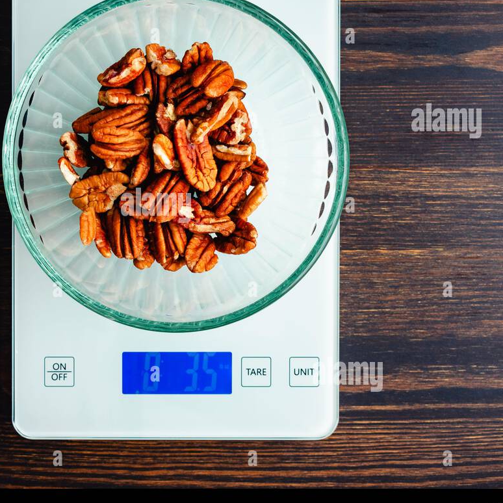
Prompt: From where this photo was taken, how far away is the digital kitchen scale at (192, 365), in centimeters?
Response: About 35.9 centimeters

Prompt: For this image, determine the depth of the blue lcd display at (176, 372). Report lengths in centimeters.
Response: About 35.9 centimeters

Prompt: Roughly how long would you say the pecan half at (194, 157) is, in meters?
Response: About 0.029 meters

